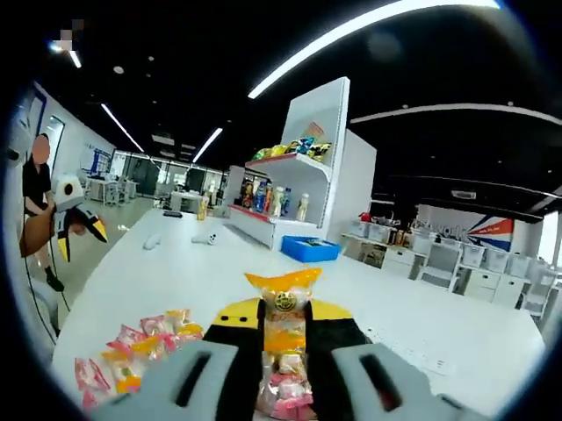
sensor-to-blue box at x=308, y=248 distance: 0.835 metres
the point at x=370, y=252 distance from lens: 4.067 metres
farther from camera (the point at x=165, y=291 vs the orange marshmallow packet at x=282, y=303): the point at x=165, y=291
